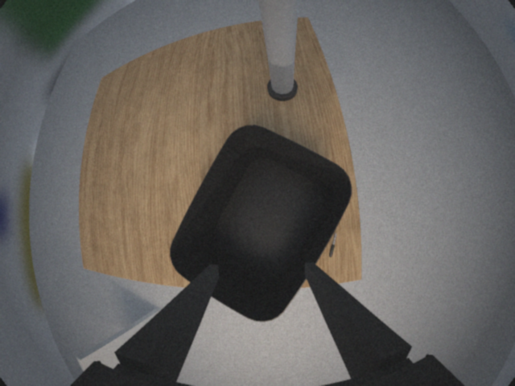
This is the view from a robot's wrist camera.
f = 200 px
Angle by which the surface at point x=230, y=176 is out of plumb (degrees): 0°
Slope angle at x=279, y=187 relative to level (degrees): 0°
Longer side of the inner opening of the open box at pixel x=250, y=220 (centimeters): 29.0 cm
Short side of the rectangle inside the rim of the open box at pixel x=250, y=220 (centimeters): 22.2 cm
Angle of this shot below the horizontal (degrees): 80°
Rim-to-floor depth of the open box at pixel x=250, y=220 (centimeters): 19.8 cm
